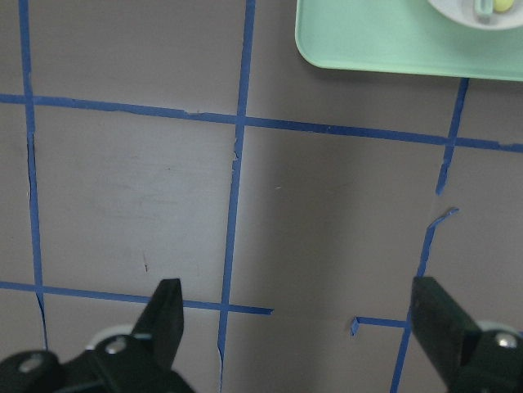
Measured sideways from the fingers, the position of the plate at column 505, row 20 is 22.6 centimeters right.
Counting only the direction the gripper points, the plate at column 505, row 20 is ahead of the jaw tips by 27.6 centimeters.
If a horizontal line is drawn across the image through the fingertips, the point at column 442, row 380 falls below it.
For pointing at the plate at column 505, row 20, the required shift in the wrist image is up.
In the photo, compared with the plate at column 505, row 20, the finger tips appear lower.
